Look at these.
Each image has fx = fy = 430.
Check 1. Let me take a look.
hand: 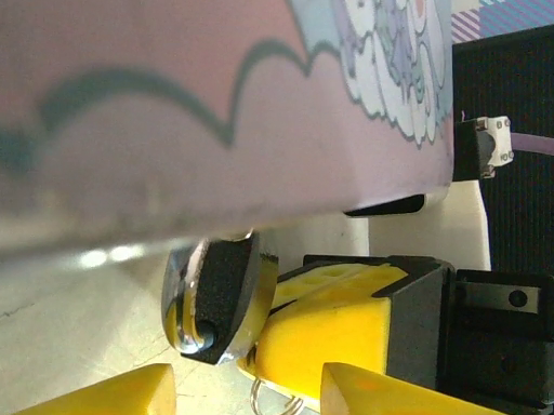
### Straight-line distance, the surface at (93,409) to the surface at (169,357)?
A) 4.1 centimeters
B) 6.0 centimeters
B

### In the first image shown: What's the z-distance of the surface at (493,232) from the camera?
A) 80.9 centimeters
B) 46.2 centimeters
B

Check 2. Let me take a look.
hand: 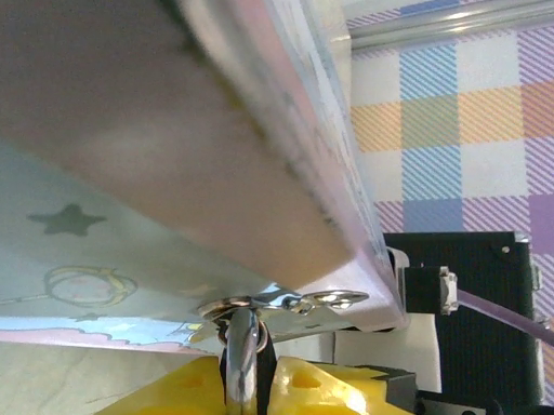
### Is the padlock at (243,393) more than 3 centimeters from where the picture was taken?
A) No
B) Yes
B

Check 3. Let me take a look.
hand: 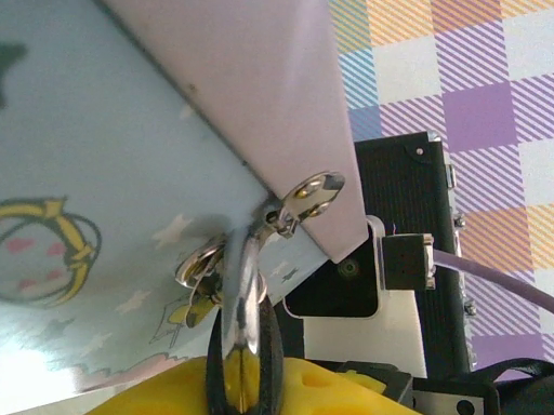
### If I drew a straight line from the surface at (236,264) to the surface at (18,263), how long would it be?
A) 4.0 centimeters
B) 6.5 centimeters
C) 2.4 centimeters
A

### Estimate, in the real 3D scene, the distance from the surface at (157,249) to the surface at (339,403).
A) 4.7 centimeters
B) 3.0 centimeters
A

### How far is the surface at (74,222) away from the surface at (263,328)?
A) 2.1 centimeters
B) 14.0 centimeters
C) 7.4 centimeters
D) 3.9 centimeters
D

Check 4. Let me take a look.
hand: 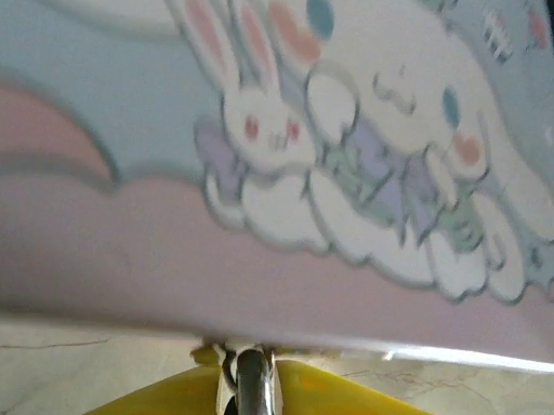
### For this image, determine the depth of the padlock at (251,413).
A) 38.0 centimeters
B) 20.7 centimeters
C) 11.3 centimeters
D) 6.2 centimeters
D

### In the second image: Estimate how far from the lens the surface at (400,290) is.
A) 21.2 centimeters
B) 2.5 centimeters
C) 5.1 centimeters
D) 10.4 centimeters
A

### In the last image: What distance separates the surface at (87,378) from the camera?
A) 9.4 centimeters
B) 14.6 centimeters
A

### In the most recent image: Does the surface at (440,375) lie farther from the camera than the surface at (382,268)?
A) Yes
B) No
A

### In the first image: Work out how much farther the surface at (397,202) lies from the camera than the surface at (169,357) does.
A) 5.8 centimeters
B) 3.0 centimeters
A

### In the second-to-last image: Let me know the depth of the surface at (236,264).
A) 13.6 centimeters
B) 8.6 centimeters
B

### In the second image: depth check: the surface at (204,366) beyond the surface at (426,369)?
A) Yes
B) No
B

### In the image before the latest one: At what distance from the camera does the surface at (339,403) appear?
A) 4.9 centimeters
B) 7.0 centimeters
B

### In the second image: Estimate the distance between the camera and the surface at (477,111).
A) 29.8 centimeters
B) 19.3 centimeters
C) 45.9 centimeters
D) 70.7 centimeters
D

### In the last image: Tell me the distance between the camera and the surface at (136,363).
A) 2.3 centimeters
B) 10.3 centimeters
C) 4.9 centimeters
B

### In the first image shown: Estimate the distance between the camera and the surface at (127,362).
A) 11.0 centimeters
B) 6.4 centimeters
A

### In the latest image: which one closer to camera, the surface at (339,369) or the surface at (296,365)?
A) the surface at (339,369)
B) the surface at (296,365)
B

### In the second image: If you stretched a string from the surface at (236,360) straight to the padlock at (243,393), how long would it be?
0.6 centimeters

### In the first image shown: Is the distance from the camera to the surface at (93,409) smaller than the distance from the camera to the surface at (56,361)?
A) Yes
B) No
A

